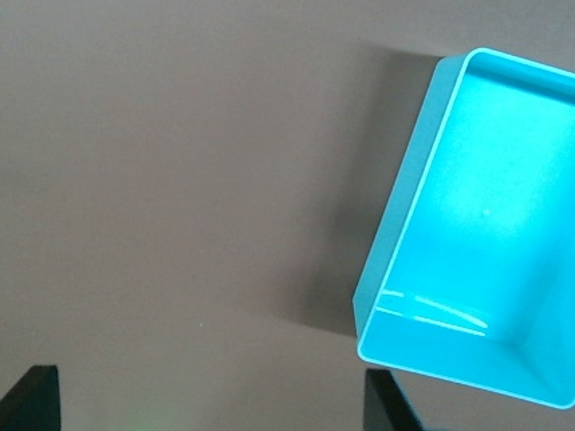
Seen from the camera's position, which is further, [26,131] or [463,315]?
[463,315]

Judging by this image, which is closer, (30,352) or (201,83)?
(201,83)

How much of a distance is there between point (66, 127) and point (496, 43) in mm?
469

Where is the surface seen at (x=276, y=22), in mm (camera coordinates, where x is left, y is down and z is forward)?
(11, -201, 528)

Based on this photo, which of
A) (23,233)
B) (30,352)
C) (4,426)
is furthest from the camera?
(30,352)

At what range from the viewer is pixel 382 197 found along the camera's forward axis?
23.42 inches

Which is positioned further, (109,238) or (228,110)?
(109,238)

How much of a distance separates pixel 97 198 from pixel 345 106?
29.7cm

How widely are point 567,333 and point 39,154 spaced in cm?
61.5

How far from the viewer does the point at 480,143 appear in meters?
0.578

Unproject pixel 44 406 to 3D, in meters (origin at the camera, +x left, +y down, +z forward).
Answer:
(0.066, 0.052, 0.138)

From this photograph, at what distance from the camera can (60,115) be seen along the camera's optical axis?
1.797 feet

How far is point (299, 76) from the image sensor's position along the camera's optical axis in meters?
0.547

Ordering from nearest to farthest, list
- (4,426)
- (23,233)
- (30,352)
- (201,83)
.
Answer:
1. (4,426)
2. (201,83)
3. (23,233)
4. (30,352)

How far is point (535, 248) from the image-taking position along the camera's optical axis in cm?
62.1

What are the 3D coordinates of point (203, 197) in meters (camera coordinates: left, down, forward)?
(0.097, -0.021, 0.585)

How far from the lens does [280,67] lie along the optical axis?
1.781 ft

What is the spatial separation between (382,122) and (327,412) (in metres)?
0.380

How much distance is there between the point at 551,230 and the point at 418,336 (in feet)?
0.639

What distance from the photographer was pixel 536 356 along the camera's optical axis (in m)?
0.627

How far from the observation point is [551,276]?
2.061 feet

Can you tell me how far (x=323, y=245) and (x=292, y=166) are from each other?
102 millimetres

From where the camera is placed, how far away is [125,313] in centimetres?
62.9
